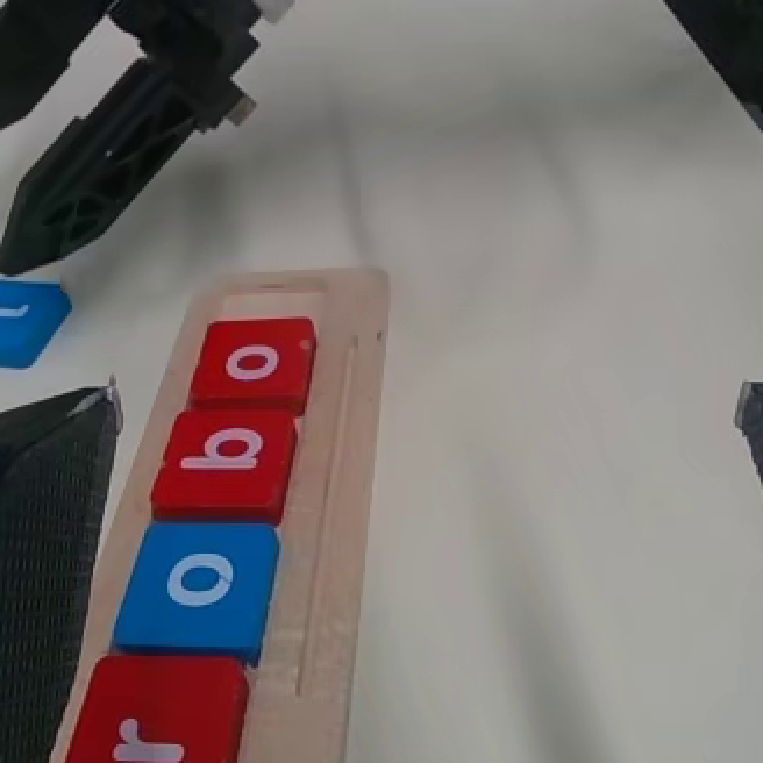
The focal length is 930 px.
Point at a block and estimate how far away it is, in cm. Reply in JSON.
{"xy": [154, 750], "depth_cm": 18.4}
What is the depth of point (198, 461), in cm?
24.2
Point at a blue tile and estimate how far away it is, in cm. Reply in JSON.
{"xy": [201, 585], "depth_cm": 21.1}
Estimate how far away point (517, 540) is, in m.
0.22
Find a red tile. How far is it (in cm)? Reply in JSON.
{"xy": [257, 359], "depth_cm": 27.2}
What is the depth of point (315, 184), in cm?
35.5
